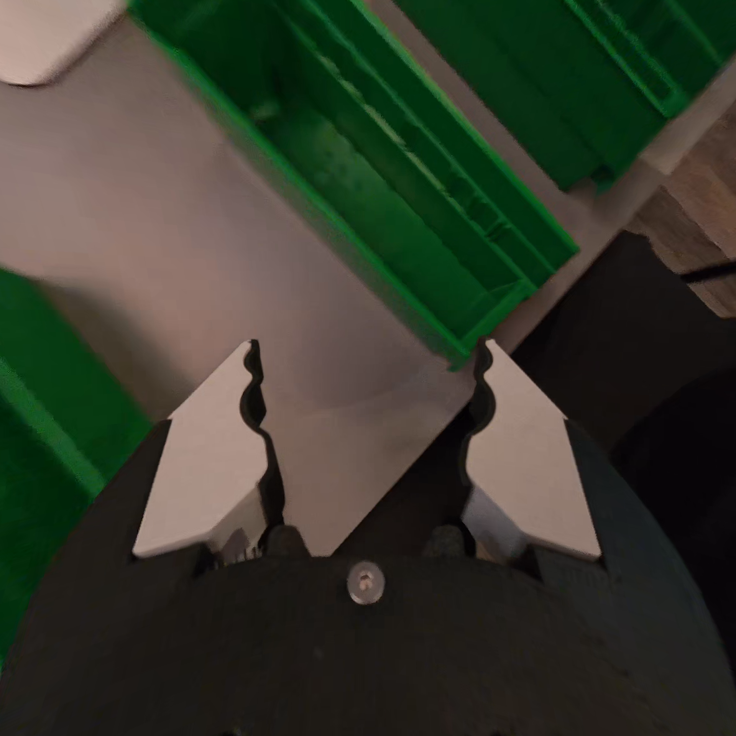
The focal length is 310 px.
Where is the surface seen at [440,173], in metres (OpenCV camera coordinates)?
(0.053, -0.143, 0.227)

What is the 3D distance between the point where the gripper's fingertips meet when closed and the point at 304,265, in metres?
0.162

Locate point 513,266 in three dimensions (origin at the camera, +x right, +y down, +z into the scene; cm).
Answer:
(11.3, -7.9, 24.0)

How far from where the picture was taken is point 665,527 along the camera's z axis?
250 millimetres

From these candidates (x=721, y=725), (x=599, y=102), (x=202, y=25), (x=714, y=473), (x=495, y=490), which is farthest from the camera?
(x=714, y=473)

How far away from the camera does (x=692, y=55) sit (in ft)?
0.773

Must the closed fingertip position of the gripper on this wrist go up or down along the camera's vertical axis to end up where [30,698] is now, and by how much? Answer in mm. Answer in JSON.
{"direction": "down", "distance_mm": 60}

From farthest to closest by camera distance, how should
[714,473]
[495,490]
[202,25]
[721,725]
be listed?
[714,473] → [202,25] → [495,490] → [721,725]

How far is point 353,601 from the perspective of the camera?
1.88 inches

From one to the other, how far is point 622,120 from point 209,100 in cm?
27.8

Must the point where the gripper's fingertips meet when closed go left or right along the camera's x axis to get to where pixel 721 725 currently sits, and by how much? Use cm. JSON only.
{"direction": "right", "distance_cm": 4.5}

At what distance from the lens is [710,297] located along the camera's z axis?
106.6 cm

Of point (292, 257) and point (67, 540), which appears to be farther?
point (292, 257)

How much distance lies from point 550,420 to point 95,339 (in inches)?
13.37

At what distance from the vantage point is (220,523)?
61 mm

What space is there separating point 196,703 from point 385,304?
10.70 inches

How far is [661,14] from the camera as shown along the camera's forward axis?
23.1cm

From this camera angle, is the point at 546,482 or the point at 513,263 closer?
the point at 546,482

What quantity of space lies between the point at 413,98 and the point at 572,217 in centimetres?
20.2

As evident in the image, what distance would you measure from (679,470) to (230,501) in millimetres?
358

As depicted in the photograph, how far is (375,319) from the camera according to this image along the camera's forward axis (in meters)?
0.288

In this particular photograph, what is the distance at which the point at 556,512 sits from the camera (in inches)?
2.48

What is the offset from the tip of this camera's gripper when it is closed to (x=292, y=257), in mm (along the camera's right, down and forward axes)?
(-69, -85, 129)

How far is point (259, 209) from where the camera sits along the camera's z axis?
0.277 meters

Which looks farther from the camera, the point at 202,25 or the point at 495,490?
the point at 202,25

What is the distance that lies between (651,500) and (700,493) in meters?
0.034

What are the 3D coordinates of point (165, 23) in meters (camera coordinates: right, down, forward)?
(-0.121, -0.205, 0.184)
